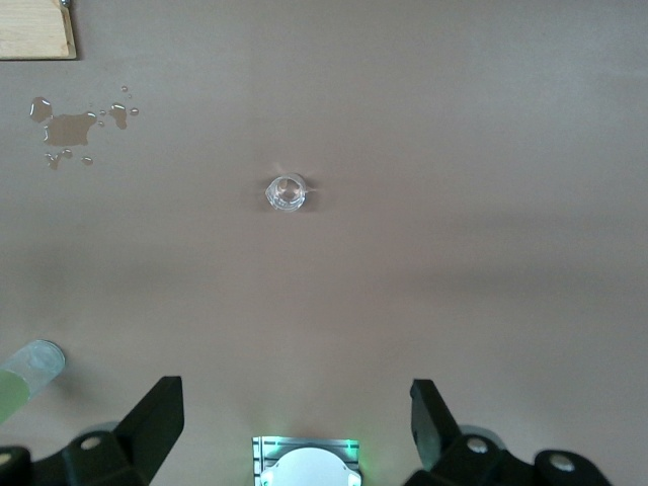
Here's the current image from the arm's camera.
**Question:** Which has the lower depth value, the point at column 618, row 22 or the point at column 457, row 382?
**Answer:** The point at column 618, row 22.

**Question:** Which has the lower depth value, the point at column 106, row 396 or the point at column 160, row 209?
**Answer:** The point at column 160, row 209.

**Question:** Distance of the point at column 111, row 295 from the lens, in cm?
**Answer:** Around 63.9 cm.

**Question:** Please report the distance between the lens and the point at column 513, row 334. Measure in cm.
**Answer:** Around 64.3 cm.

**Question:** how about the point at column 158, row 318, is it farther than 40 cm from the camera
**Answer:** Yes.

